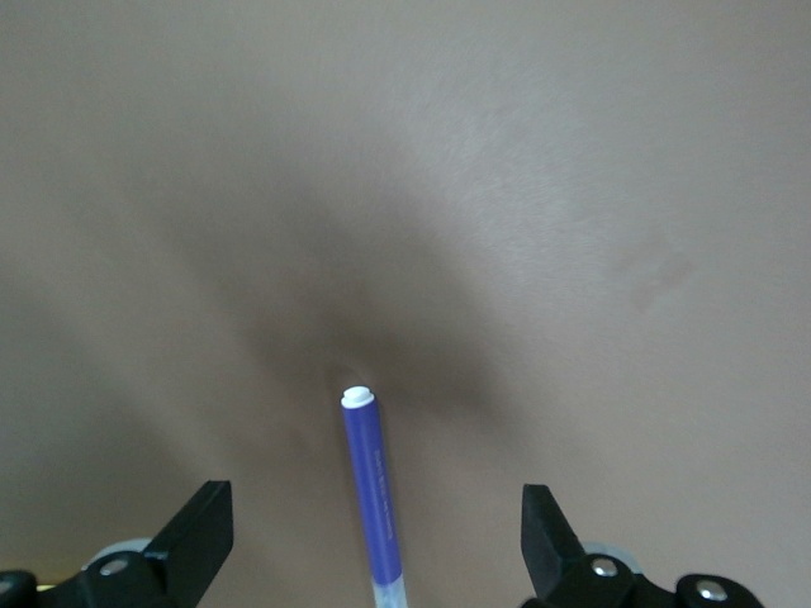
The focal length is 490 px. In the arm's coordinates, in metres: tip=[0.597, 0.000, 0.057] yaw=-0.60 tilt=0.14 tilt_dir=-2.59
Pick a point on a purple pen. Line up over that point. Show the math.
Purple pen: pixel (361, 417)
Going straight down, the gripper lands at: (394, 414)
Gap right in the picture ≈ -0.014 m
Gap up in the picture ≈ 0.001 m
Picture right, in the arm's axes = (cos(yaw), sin(yaw)) = (cos(-0.60), sin(-0.60)) = (0.825, -0.565)
Picture up, in the arm's axes = (-sin(yaw), cos(yaw)) = (0.565, 0.825)
Move = gap right · picture right + gap up · picture up = -0.014 · (0.825, -0.565) + 0.001 · (0.565, 0.825) = (-0.011, 0.009) m
New position = tip + move = (0.597, 0.000) + (-0.011, 0.009) = (0.586, 0.009) m
Length of the move = √((-0.011)² + 0.009²) = 0.014 m
Already lined up (within 0.02 m)? 0.014 < 0.02, so yes
